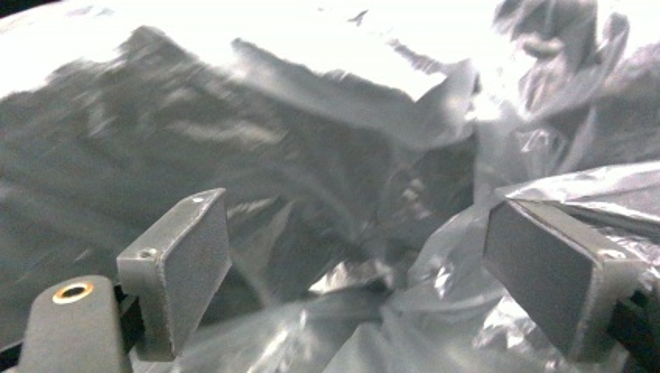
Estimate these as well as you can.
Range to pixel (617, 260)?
Approx. 60 millimetres.
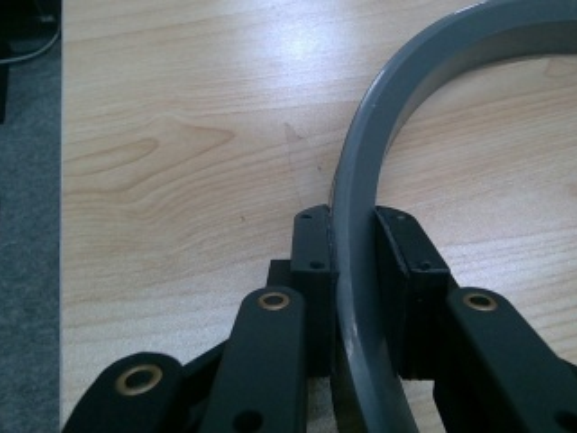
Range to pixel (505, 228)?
Approx. 122 millimetres.
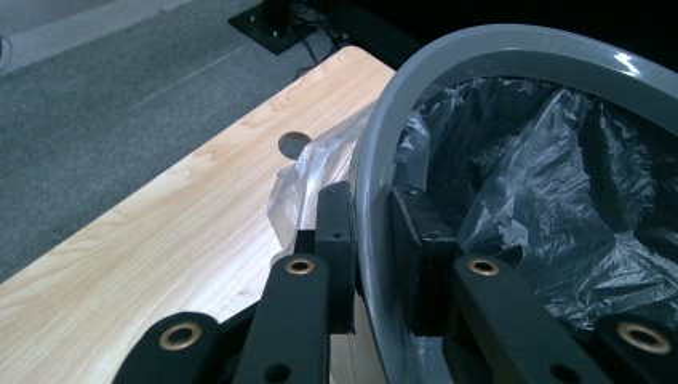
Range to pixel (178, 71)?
Approx. 1374 millimetres.
